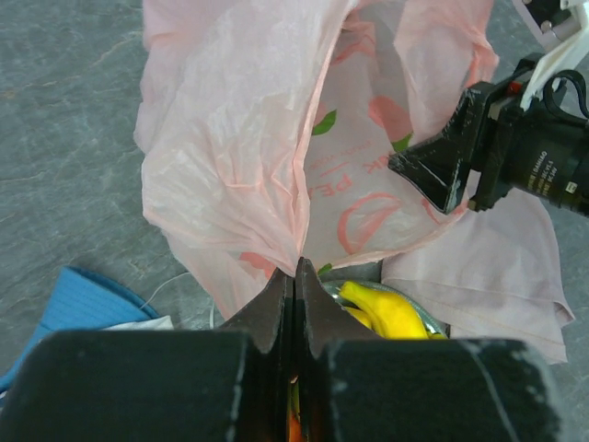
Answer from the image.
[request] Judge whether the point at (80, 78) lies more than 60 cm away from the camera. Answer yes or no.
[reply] no
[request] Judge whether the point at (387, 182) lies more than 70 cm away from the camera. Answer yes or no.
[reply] no
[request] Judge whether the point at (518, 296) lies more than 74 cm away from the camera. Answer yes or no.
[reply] no
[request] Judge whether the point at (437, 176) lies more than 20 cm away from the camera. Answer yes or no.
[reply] yes
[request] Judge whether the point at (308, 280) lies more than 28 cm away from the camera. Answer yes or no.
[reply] no
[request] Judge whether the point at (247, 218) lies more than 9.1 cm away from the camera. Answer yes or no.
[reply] yes
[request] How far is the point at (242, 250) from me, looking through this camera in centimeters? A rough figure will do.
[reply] approx. 15 cm
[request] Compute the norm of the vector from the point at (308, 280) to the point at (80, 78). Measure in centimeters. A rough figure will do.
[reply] approx. 42 cm
